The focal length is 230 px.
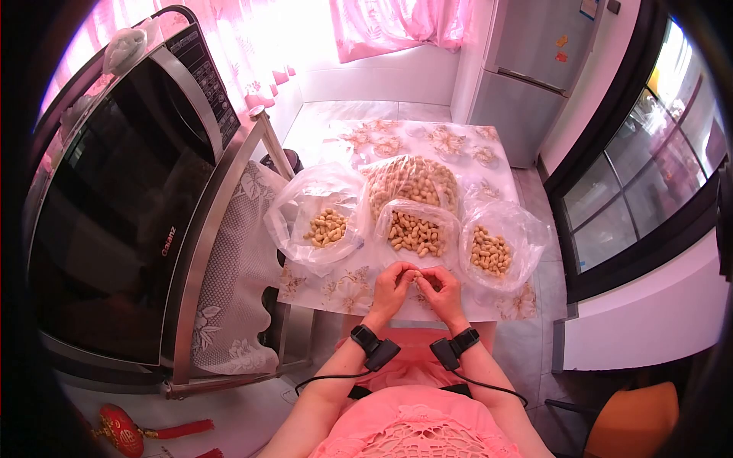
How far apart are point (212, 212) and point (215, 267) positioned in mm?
106

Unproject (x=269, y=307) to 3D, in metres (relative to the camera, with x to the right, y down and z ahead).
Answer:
(-0.326, 0.247, 0.609)

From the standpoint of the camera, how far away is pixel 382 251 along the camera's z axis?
509 millimetres

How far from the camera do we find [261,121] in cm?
41.6

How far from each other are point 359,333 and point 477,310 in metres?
0.262

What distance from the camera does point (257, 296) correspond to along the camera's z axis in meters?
0.480

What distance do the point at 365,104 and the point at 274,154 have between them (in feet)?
4.557

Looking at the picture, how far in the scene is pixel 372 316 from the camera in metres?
0.419

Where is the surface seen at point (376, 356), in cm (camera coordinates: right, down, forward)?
(-0.6, 24.0, 37.6)

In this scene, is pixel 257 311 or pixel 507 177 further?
pixel 507 177

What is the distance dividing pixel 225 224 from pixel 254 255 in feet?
0.304

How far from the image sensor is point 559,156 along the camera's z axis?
3.485 ft

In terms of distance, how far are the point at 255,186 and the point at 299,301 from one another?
27.4cm

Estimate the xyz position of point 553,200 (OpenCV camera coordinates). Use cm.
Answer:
(109.9, -14.8, 117.4)

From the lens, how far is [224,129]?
1.060 ft

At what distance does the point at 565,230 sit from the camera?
1049 mm

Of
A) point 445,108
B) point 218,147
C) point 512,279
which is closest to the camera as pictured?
point 218,147

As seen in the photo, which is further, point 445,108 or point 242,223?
point 445,108

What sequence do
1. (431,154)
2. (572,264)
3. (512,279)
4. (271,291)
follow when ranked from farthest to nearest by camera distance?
(572,264)
(431,154)
(271,291)
(512,279)

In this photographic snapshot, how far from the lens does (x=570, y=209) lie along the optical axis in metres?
1.364

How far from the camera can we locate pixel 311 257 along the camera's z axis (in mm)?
447

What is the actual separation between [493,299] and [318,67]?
167.1 centimetres

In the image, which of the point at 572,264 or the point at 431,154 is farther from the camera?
the point at 572,264
